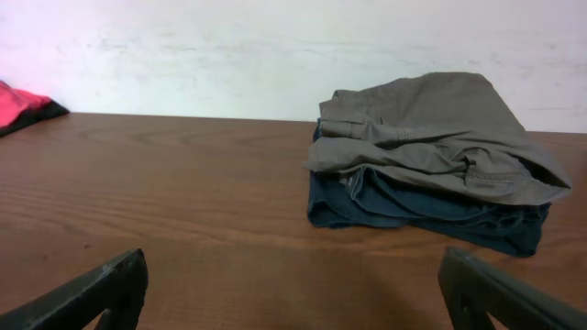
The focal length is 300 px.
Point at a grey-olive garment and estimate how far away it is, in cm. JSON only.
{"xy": [428, 127], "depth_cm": 32.5}
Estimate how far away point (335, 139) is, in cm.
33.4
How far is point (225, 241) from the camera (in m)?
0.331
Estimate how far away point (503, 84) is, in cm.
54.5
